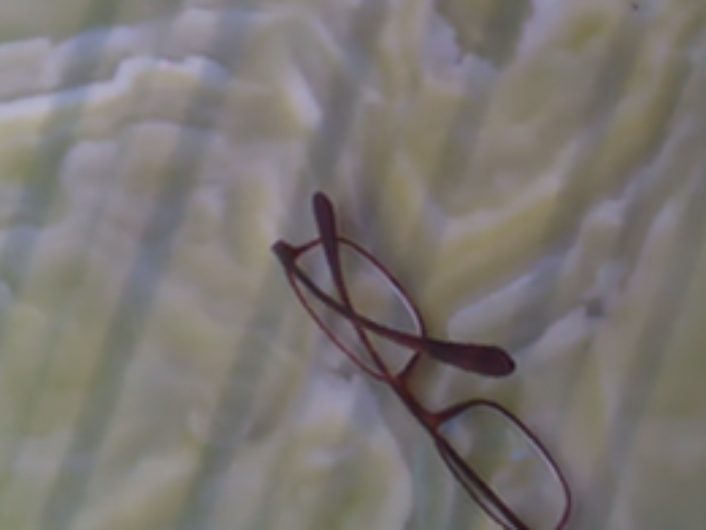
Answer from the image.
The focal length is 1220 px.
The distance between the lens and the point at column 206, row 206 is 399 millimeters.
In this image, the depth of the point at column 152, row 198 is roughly 401 millimeters.
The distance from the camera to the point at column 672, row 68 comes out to 378 millimeters.
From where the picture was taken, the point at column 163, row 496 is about 405 millimeters away.
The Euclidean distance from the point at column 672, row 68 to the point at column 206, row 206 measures 155 millimeters.
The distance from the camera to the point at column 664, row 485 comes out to 384 millimeters.
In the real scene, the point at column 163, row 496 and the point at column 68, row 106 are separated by 127 millimeters, point to point.
